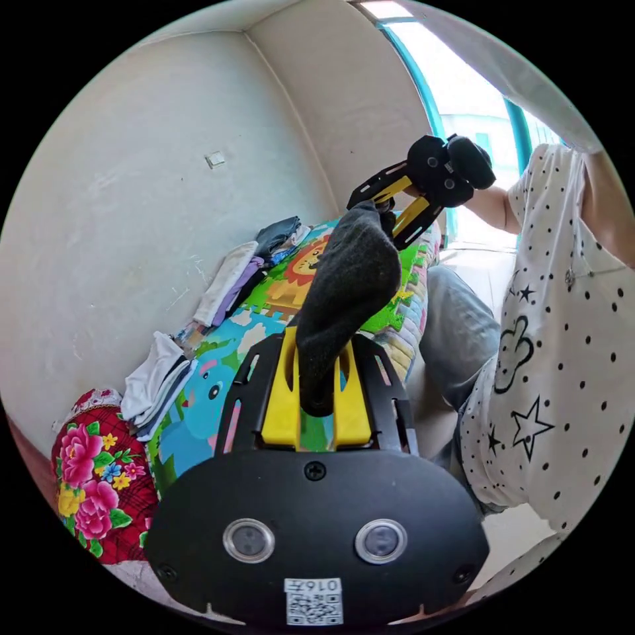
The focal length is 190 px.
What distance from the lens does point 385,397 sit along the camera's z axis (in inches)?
2.92

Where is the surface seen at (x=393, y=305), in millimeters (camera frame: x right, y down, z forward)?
(179, -46, 437)

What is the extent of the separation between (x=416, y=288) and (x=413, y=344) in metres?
0.16

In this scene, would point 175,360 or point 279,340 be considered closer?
point 279,340

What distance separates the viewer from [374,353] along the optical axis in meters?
0.10

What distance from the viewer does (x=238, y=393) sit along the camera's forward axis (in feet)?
0.24

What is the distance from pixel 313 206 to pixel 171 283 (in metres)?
1.36

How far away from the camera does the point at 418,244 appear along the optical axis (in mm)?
573

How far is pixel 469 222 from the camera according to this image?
1.38m

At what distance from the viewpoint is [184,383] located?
22.40 inches

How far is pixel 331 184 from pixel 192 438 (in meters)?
2.22

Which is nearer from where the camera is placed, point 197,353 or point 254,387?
point 254,387

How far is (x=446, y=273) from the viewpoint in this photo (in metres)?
0.55

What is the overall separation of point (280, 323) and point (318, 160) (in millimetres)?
1841

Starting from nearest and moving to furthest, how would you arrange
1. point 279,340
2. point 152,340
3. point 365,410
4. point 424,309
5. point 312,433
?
point 365,410 → point 279,340 → point 312,433 → point 424,309 → point 152,340

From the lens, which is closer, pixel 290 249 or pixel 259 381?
pixel 259 381

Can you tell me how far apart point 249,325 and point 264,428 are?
2.109 feet

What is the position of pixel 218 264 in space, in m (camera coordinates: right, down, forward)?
(-0.620, -0.362, 1.006)

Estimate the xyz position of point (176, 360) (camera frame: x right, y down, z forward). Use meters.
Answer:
(-0.514, 0.130, 0.541)

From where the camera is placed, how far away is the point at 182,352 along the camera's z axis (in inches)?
22.27

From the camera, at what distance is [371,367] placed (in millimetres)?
88

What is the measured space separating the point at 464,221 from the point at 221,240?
220.3cm

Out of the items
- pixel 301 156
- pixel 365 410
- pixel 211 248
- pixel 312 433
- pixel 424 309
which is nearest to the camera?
pixel 365 410
